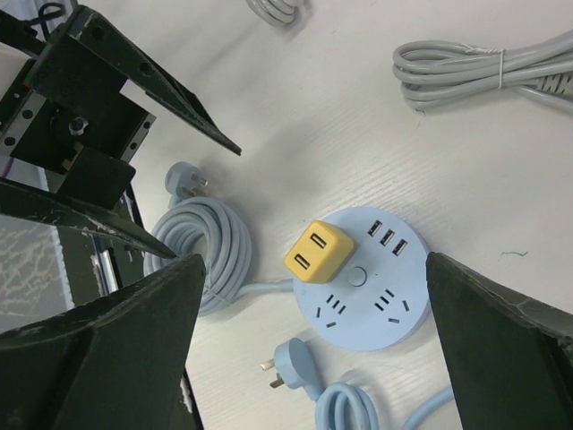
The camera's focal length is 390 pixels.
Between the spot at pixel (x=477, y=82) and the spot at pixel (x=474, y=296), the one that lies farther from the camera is the spot at pixel (x=477, y=82).
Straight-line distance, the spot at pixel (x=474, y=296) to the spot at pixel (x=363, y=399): twenty-one centimetres.
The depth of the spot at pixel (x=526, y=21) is twenty-nine centimetres.
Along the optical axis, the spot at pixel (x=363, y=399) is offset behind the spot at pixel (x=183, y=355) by fifteen centimetres.
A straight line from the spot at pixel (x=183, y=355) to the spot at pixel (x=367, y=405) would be nineteen centimetres long.
